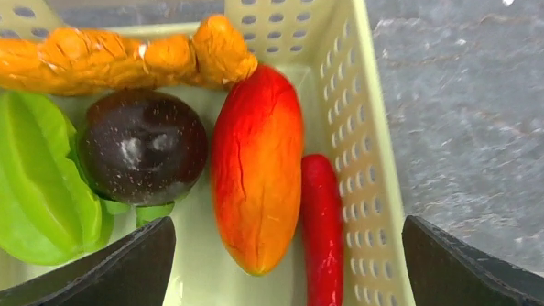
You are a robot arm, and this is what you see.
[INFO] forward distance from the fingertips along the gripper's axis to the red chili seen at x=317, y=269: 0.019 m
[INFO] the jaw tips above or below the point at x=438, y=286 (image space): Above
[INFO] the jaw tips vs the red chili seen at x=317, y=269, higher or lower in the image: Higher
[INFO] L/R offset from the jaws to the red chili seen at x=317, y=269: Right 0.015 m
